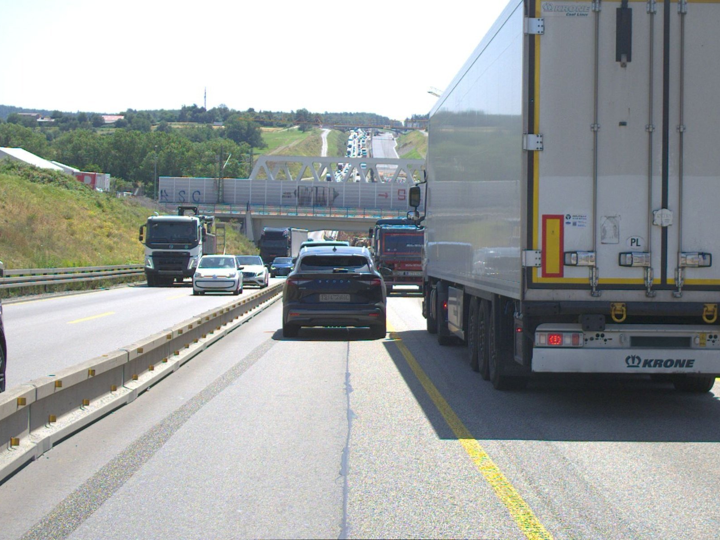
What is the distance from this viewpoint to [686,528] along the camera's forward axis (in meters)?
8.56

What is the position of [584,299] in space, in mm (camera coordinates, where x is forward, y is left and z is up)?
(13504, -1968, -253)

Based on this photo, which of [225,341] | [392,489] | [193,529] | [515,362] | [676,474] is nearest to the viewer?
[193,529]

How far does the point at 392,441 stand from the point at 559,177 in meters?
2.89

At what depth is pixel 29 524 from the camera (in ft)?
27.7

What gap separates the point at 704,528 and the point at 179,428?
5.78m

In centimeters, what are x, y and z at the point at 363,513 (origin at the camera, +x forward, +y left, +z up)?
(889, -2, -139)

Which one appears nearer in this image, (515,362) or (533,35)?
(533,35)

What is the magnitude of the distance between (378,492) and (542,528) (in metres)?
1.55

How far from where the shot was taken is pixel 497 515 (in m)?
8.85

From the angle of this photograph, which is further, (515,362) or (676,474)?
(515,362)

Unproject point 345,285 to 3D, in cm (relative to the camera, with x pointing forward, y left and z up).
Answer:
(2583, 24, -26)

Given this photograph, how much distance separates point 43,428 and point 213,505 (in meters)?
2.40

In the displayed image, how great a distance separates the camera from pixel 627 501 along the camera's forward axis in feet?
31.1

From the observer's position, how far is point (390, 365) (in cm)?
2034

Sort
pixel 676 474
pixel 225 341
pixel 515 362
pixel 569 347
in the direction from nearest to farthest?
pixel 676 474 → pixel 569 347 → pixel 515 362 → pixel 225 341

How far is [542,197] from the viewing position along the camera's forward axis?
530 inches

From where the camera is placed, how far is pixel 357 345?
80.0ft

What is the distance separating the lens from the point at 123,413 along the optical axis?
14.0 metres

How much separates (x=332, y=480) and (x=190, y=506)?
1.35 meters

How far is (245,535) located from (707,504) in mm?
2990

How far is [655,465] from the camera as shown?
435 inches

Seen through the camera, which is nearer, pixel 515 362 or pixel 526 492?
pixel 526 492
